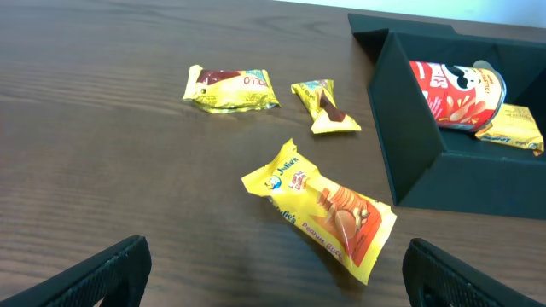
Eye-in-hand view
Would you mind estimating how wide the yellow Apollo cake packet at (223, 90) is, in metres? 0.046 metres
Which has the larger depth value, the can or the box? the can
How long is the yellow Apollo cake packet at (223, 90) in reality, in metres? 0.097 metres
